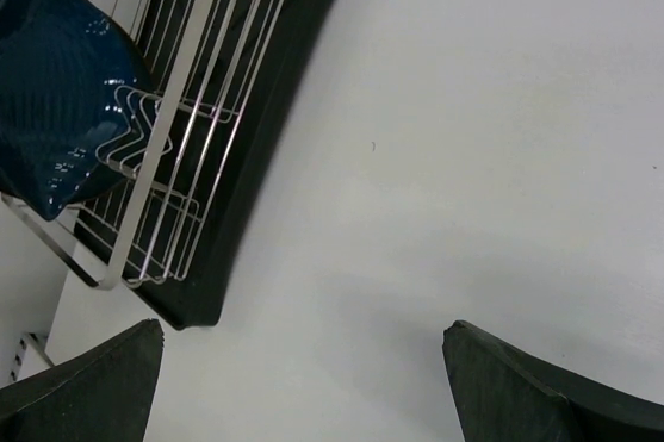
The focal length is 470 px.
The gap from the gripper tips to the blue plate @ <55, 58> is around 0.43 m.
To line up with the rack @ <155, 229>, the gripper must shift left.
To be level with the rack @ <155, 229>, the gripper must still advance 0.26 m.
